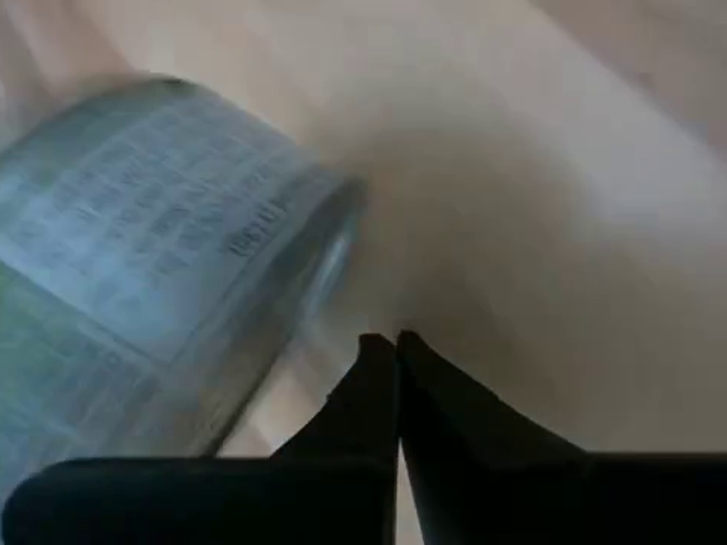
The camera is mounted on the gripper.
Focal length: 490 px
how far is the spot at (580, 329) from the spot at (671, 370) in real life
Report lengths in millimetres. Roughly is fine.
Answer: 15 mm
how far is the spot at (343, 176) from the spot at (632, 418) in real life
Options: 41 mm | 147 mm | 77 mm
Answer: 77 mm
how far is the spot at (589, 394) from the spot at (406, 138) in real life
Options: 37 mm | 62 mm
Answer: 62 mm
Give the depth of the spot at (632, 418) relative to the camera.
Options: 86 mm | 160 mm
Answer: 86 mm
